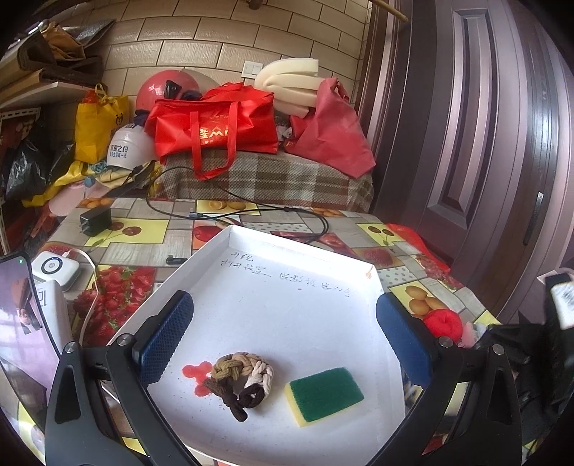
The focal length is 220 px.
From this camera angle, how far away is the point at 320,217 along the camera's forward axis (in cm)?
57.7

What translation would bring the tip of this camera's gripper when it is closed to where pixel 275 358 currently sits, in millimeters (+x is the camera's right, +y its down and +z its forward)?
(-8, 87, 65)

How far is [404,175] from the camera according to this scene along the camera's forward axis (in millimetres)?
772

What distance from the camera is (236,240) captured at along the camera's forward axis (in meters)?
0.352

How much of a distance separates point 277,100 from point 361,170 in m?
0.375

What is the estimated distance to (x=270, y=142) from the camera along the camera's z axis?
650 mm

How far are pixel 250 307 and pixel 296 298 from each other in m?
0.066

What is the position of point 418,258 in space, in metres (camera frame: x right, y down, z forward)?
(0.324, 0.057, 0.462)

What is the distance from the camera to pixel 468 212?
56.1 cm

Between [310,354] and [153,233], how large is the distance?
0.328 meters

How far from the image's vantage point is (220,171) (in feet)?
1.874

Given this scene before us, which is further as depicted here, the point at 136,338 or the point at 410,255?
the point at 410,255

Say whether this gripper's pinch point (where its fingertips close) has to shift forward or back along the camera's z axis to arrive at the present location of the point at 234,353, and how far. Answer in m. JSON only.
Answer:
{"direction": "forward", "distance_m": 0.060}

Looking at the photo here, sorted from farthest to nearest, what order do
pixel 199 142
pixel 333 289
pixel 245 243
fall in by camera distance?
1. pixel 199 142
2. pixel 245 243
3. pixel 333 289

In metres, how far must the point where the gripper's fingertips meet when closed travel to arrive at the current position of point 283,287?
0.172

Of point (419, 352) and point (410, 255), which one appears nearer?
point (419, 352)

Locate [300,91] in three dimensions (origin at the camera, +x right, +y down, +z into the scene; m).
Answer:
(0.058, -0.487, 0.634)

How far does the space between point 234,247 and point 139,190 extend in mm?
461

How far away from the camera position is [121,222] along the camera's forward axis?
1.178 feet

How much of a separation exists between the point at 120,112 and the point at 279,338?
0.862 metres

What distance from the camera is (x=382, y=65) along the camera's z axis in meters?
0.656

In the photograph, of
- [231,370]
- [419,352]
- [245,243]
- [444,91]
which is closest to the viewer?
[419,352]

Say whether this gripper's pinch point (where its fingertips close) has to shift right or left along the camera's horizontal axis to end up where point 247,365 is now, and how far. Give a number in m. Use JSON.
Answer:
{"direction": "left", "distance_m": 0.030}

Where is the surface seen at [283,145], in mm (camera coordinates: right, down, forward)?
(0, -331, 770)

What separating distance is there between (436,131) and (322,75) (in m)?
0.571

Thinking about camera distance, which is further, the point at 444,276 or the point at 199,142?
the point at 199,142

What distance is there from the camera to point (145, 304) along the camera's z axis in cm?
17.1
